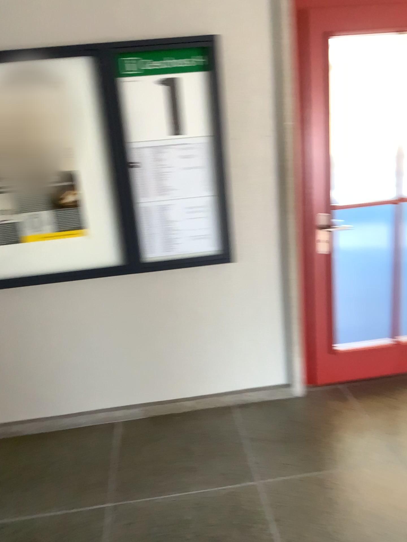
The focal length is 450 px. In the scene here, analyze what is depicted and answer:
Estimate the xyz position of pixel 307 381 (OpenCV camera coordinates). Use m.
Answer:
(0.64, 0.71, 2.77)

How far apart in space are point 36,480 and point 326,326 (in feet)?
5.77

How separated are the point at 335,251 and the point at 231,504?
1.43 m

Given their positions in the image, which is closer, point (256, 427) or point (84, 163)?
point (84, 163)

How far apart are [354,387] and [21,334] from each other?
1.98m

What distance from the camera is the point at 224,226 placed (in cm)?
246

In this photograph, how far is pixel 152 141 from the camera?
2283mm

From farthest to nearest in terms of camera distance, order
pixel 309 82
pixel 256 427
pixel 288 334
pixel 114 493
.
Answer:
pixel 288 334 > pixel 256 427 > pixel 309 82 > pixel 114 493

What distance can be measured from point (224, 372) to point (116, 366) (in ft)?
2.08

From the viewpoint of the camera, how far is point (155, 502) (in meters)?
2.01

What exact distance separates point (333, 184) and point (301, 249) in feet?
1.30

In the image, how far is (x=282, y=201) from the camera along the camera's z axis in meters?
2.46

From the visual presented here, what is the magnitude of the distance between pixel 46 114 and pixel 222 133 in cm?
88

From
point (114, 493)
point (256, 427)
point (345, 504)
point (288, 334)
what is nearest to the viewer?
point (345, 504)

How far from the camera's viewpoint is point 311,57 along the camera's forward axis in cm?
228

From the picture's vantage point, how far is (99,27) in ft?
7.02

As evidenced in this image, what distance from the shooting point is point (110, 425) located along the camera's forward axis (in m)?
2.59

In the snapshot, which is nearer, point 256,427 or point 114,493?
point 114,493

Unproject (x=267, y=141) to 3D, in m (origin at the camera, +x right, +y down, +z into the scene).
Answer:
(0.33, -0.64, 2.35)

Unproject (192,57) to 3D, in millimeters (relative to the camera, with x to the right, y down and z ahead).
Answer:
(-47, -1020, 2217)

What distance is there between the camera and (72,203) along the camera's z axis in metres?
2.33

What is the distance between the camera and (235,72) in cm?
226

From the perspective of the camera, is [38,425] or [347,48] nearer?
[347,48]
